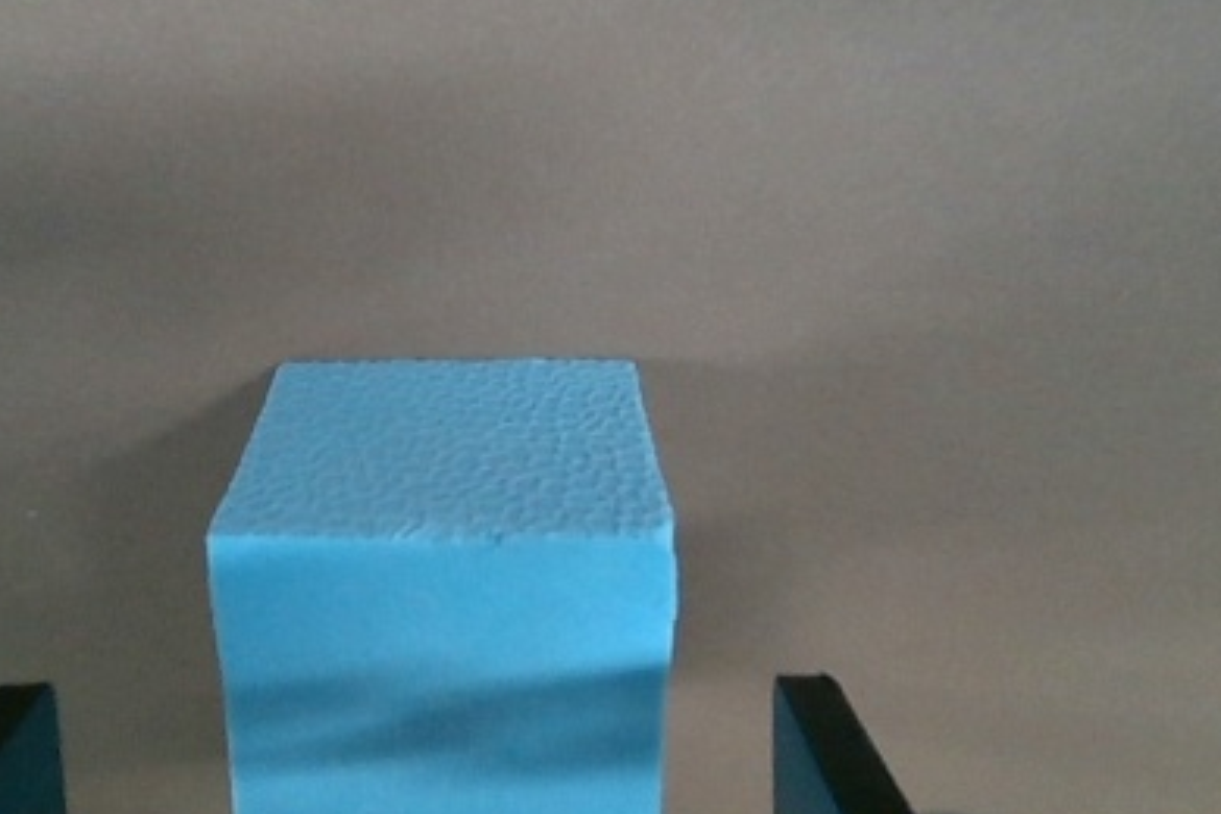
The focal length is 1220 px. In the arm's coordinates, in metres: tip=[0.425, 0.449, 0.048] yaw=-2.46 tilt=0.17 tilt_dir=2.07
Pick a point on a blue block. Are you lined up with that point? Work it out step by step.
Blue block: pixel (446, 646)
Going straight down, the gripper lands at: (419, 702)
Offset right in the image ≈ 0.004 m
Offset up in the image ≈ 0.020 m
Image right, in the arm's axes = (cos(yaw), sin(yaw)) = (cos(-2.46), sin(-2.46)) = (-0.777, -0.630)
Image up, in the arm's axes = (-sin(yaw), cos(yaw)) = (0.630, -0.777)
Move = offset right × image right + offset up × image up = 0.004 × (-0.777, -0.630) + 0.020 × (0.630, -0.777) = (0.009, -0.018) m
Goal = tip + move = (0.425, 0.449) + (0.009, -0.018) = (0.434, 0.431) m
Distance to move = √(0.009² + (-0.018)²) = 0.02012 m
Lined up (within 0.02 m)? 0.02012 ≥ 0.02, so no
